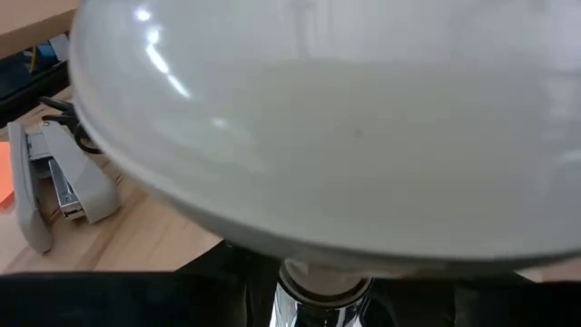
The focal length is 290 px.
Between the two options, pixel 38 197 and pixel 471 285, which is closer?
pixel 471 285

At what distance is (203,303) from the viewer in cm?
3.9

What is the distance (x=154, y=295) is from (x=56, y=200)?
247 mm

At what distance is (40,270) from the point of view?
0.179 meters

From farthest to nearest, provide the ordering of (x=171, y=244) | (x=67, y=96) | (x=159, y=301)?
(x=67, y=96) → (x=171, y=244) → (x=159, y=301)

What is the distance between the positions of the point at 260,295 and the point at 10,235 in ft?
0.746

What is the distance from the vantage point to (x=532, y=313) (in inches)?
1.55

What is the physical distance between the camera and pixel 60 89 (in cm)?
34.6

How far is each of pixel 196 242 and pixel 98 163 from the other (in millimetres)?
131

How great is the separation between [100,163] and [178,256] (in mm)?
129

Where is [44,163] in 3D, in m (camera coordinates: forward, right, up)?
(0.243, -0.208, 0.002)

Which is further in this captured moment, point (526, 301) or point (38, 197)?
point (38, 197)

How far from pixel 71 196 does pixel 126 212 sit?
0.040 metres

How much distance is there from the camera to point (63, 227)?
204mm

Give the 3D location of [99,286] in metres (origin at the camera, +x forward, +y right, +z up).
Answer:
(0.036, -0.024, -0.015)

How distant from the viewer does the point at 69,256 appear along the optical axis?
186 millimetres

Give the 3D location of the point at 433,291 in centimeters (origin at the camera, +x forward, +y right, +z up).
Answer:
(6.6, 3.2, -2.8)

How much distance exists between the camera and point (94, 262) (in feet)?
0.600

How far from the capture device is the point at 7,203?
223 mm

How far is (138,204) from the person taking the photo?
22.0cm

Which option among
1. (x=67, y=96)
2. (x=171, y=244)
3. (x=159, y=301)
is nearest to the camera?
(x=159, y=301)

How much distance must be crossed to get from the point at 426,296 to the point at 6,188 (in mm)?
308
